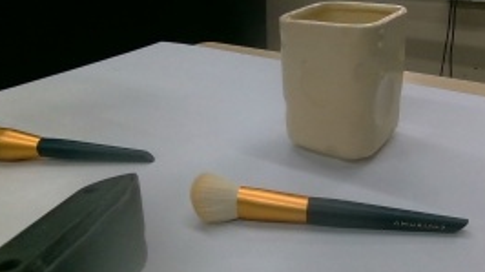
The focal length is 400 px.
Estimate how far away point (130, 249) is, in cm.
8.3
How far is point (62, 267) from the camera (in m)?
0.061
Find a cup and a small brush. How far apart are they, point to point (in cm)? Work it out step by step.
Cup: at (341, 37), depth: about 26.8 cm
Small brush: at (225, 201), depth: about 25.3 cm
Gap across the image: about 13.3 cm
Depth gap = 26.8 - 25.3 = 1.5 cm
Total distance = sqrt(gap across the image^2 + depth gap^2) = sqrt(13.3^2 + 1.5^2) = 13.4 cm
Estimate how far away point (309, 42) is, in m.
0.283
